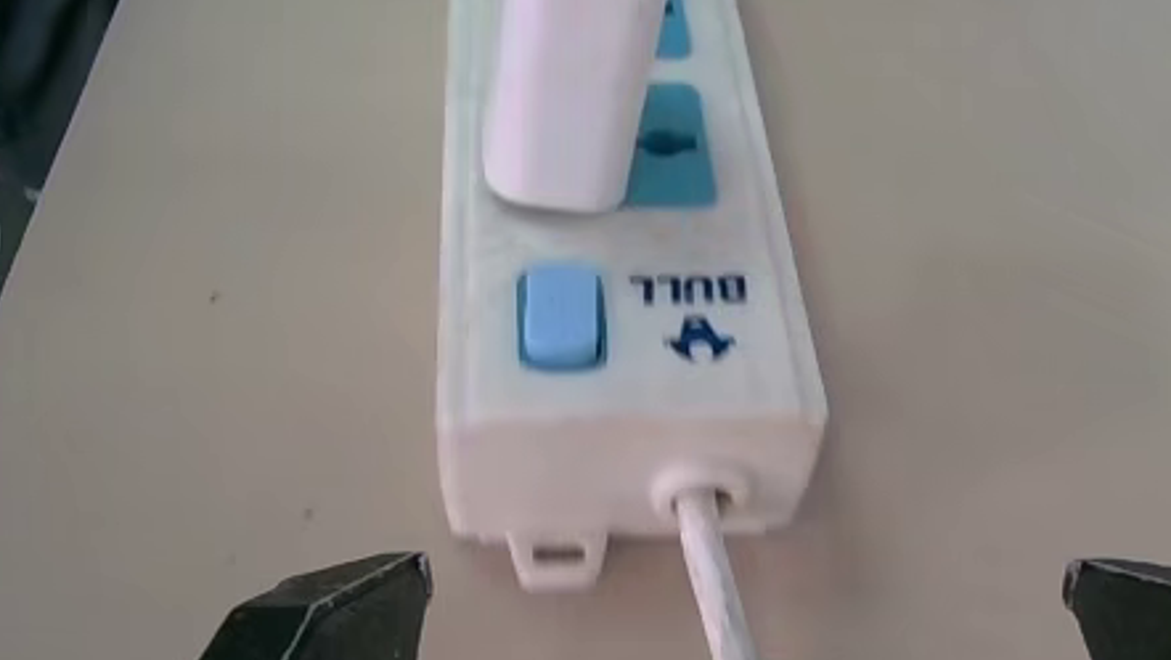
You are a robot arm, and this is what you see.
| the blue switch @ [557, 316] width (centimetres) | 1.2 |
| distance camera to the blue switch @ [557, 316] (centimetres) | 15.4 |
